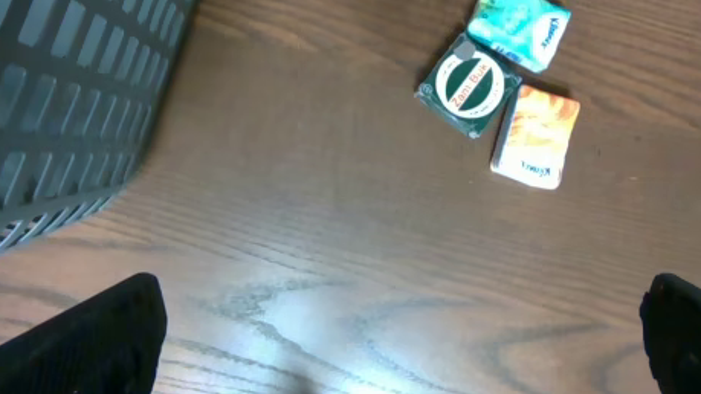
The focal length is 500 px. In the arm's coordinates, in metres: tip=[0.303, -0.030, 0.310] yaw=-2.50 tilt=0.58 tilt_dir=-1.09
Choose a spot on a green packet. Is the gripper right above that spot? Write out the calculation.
Green packet: at (468, 87)
Going straight down, the gripper lands at: (357, 212)
Gap right in the picture ≈ 0.085 m
Gap up in the picture ≈ 0.101 m
Picture right, in the arm's axes = (cos(yaw), sin(yaw)) = (cos(-2.50), sin(-2.50)) = (-0.801, -0.598)
Picture up, in the arm's axes = (-sin(yaw), cos(yaw)) = (0.598, -0.801)
Move = gap right · picture right + gap up · picture up = 0.085 · (-0.801, -0.598) + 0.101 · (0.598, -0.801) = (-0.008, -0.132) m
Goal = tip + move = (0.303, -0.030) + (-0.008, -0.132) = (0.295, -0.162) m
Distance to move = √((-0.008)² + (-0.132)²) = 0.132 m
Lined up (within 0.02 m)? 0.132 ≥ 0.02, so no
